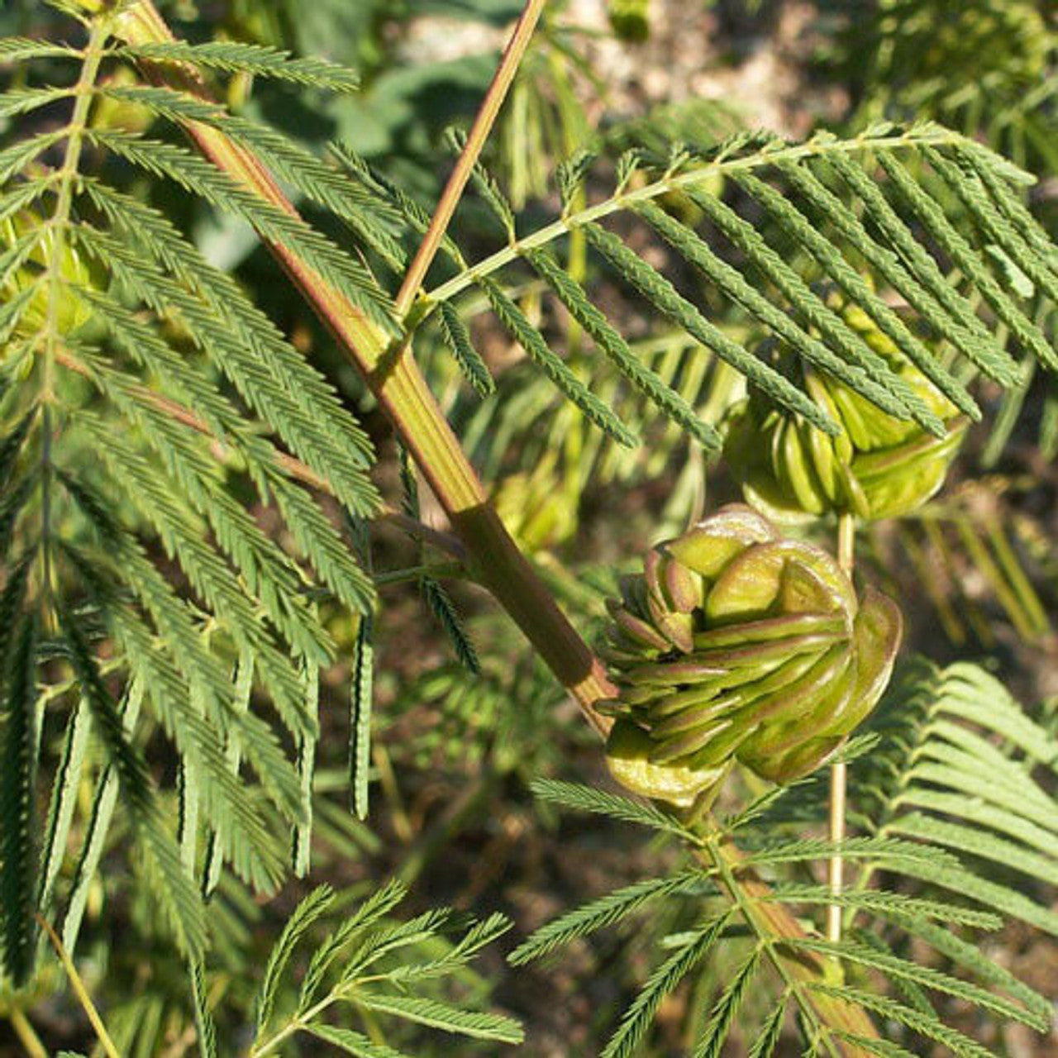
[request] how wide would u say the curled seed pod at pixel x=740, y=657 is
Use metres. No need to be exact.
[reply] 0.03 m
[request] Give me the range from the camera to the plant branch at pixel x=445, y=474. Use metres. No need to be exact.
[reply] 0.19 m
